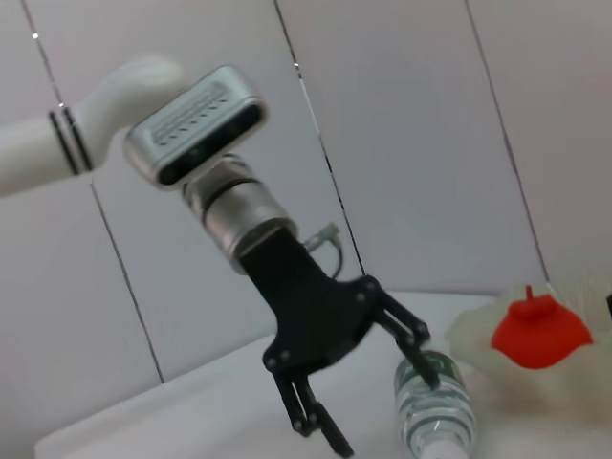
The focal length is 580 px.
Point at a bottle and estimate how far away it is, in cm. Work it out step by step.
Location: (436, 420)
Endpoints: (396, 411), (470, 401)
Apparent span = sqrt((470 - 396)**2 + (411 - 401)**2) = 75 px
Physical span ~ 5.6 cm
Depth = focal length * physical span / apparent span = 580 * 5.6 / 75 = 43.3 cm
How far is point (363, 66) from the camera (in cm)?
89.1
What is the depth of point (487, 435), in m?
0.458
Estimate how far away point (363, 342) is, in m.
0.791
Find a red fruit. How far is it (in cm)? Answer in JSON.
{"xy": [538, 332], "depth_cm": 50.0}
